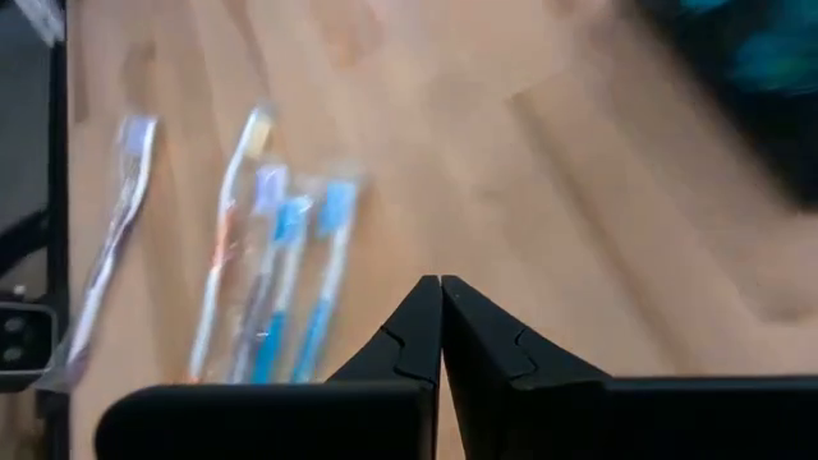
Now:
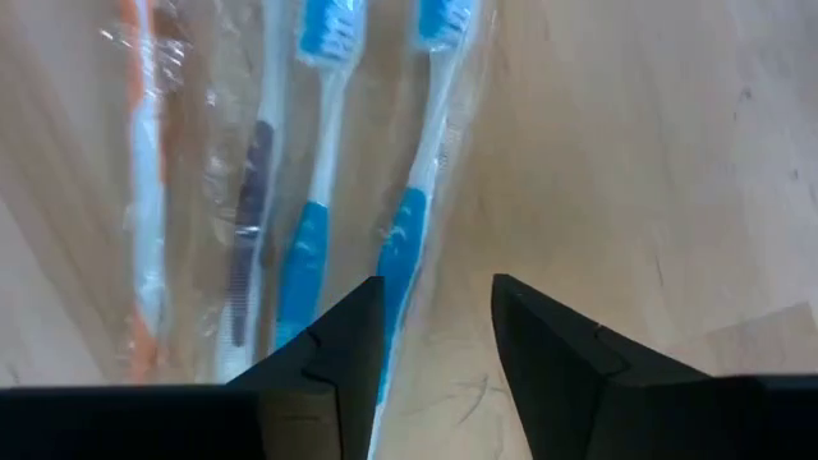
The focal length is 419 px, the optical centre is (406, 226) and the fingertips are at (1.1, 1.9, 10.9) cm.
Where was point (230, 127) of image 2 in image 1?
[246, 277]
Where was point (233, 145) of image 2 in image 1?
[245, 287]
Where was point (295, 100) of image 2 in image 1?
[274, 261]
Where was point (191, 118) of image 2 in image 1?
[231, 275]
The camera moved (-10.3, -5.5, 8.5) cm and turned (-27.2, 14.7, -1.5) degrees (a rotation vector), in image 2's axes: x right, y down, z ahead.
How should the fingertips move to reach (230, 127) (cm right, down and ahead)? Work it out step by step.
Match in image 1: (246, 277)
Lens distortion: small
With the camera's turn undone = (246, 277) rotated by (27.2, -14.7, 1.5) degrees = (89, 55)
Parallax in x = 89 - 230 = -141 px
Pixels from centre = 89 - 406 = -317 px
Depth = (focal length · move right - pixels from centre · move ahead) / parallax = (419 · (-10.3) - (-317) · 8.5) / (-141) = (-4315.7 - (-2694.5)) / (-141) = -1621.2 / (-141) = 11.5 cm
Right of the camera = (x - centre x) · depth / focal length = (230 - 406) · 11.5 / 419 = -4.8 cm
Down from the camera = (y - centre y) · depth / focal length = (127 - 226) · 11.5 / 419 = -2.7 cm
From the fingertips = (right, down, depth) - fingertips = (-4.8, -2.7, 11.5) - (1.1, 1.9, 10.9) = (-5.9, -4.6, 0.6) cm
If I closed now, would that point be between the fingertips? no
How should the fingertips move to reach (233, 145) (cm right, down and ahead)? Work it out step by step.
Match in image 1: (245, 287)
Lens distortion: small
With the camera's turn undone = (245, 287) rotated by (27.2, -14.7, 1.5) degrees = (91, 68)
Parallax in x = 91 - 233 = -142 px
Pixels from centre = 91 - 406 = -315 px
Depth = (focal length · move right - pixels from centre · move ahead) / parallax = (419 · (-10.3) - (-315) · 8.5) / (-142) = (-4315.7 - (-2677.5)) / (-142) = -1638.2 / (-142) = 11.5 cm
Right of the camera = (x - centre x) · depth / focal length = (233 - 406) · 11.5 / 419 = -4.7 cm
Down from the camera = (y - centre y) · depth / focal length = (145 - 226) · 11.5 / 419 = -2.2 cm
From the fingertips = (right, down, depth) - fingertips = (-4.7, -2.2, 11.5) - (1.1, 1.9, 10.9) = (-5.8, -4.1, 0.6) cm
If I closed now, would that point be between the fingertips? no
